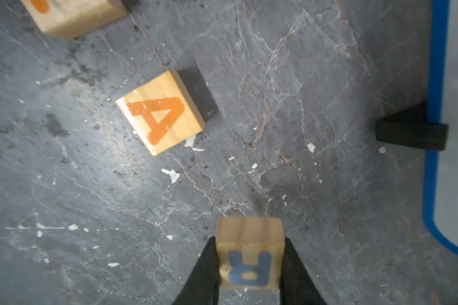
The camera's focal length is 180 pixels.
Query: Can I get the width of the wooden block at (250, 238)? In inches, please. Tell me briefly.
Result: About 1.1 inches.
Query: Report the depth value at the wooden block at (250, 238). In inches, please. Tell me briefly.
Result: That's 3.1 inches.
